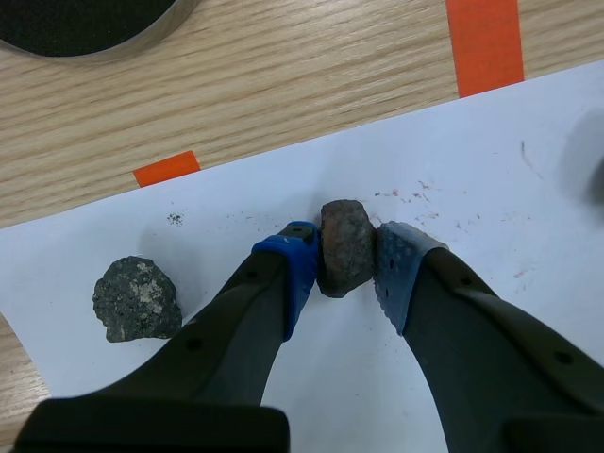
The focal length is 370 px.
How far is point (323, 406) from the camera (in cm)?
14.5
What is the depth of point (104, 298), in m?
0.109
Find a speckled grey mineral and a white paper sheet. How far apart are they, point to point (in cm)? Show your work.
Speckled grey mineral: pixel (137, 298), depth ≈ 11.0 cm
White paper sheet: pixel (528, 132), depth ≈ 11.7 cm
Difference across the image ≈ 13.2 cm
Depth difference = 11.7 - 11.0 = 0.7 cm
Total distance = √(difference across the image² + depth difference²) = √(13.2² + 0.7²) = 13.2 cm
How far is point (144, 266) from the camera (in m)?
0.116
